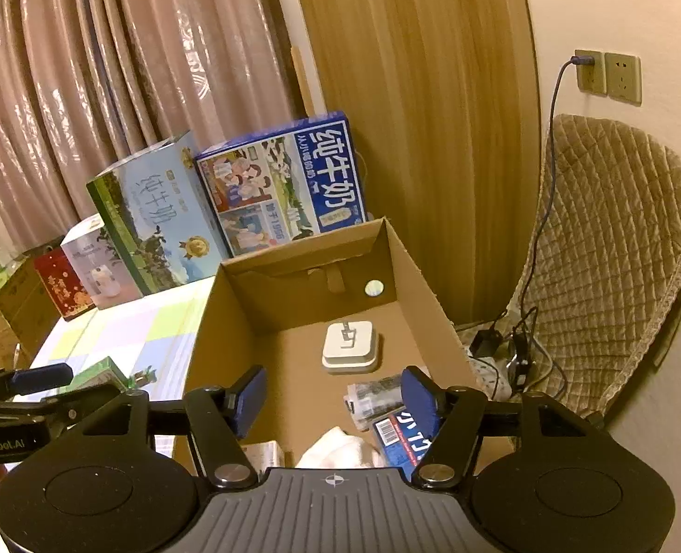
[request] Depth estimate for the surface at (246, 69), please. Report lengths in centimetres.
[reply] approximately 125.8 cm
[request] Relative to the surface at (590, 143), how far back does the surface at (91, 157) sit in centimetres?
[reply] approximately 78.8 cm
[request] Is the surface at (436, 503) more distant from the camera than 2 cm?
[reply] yes
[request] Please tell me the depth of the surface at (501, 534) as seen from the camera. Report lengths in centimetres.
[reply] approximately 3.8 cm
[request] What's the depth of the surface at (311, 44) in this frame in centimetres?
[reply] approximately 55.7 cm
